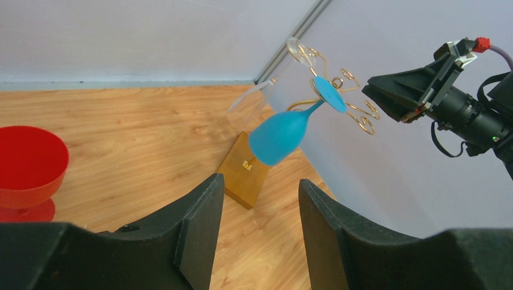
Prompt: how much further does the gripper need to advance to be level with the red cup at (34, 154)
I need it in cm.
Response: About 11.4 centimetres along the axis.

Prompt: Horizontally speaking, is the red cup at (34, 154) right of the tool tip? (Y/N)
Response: N

